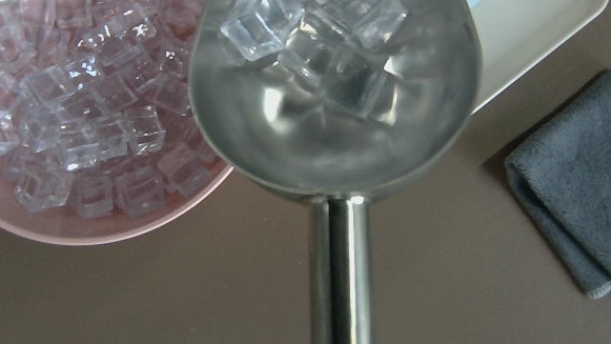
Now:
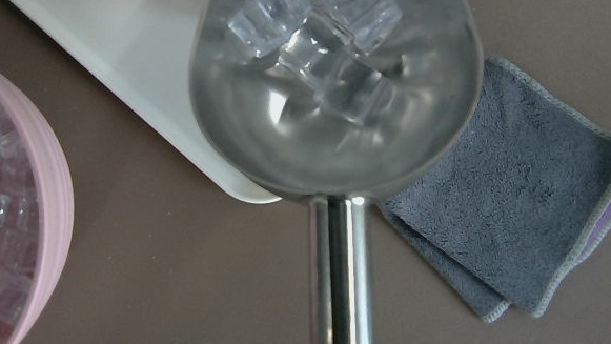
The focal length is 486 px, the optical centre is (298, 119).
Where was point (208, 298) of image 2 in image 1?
hidden
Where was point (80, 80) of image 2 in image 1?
hidden
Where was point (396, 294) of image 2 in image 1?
[510, 256]
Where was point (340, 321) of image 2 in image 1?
on the gripper
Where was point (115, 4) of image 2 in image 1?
out of view
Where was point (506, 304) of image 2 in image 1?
out of view
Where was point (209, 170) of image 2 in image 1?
hidden
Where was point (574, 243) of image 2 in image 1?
out of view
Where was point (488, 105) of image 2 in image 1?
out of view
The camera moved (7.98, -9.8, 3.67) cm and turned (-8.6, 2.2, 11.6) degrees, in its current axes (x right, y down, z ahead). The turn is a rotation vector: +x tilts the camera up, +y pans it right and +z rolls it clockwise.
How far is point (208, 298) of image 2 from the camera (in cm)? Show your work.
Same point in image 1: hidden, so can't triangulate
Estimated depth ≈ 30.9 cm
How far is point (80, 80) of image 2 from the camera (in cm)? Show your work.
Same point in image 1: hidden, so can't triangulate
Estimated depth ≈ 31.9 cm
